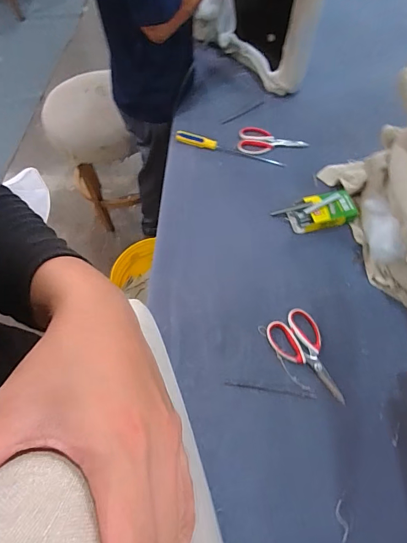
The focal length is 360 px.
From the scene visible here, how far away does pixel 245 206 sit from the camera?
35.17 inches

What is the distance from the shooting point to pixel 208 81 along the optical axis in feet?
3.72

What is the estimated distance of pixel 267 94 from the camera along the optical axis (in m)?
1.07

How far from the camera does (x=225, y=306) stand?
77.0cm

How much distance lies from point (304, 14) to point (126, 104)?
0.55 metres

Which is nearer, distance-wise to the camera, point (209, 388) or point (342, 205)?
point (209, 388)

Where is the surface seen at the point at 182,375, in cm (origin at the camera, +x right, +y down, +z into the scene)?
(-4.1, 20.0, 70.8)

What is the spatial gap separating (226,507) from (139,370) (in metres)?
0.52

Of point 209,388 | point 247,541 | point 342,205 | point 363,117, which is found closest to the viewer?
point 247,541

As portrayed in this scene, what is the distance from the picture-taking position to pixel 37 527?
0.14 meters

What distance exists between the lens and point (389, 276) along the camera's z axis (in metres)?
0.75

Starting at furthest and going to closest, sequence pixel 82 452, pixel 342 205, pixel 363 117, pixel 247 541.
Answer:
pixel 363 117
pixel 342 205
pixel 247 541
pixel 82 452

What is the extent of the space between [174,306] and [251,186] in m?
0.38

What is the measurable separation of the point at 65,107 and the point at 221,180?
2.827 ft

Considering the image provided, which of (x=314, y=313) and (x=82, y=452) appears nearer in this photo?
(x=82, y=452)

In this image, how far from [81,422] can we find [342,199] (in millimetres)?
803

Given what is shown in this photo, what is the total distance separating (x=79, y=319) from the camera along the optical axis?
0.710 feet

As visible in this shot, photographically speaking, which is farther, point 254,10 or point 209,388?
point 254,10

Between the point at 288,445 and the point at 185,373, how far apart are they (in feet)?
0.73

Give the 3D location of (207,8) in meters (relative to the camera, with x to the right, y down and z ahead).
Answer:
(0.014, -0.824, 1.086)

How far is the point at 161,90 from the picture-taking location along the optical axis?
1020mm

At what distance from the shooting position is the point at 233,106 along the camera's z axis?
1058mm

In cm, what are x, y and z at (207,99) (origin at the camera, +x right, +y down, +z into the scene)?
(1.5, -54.0, 109.7)
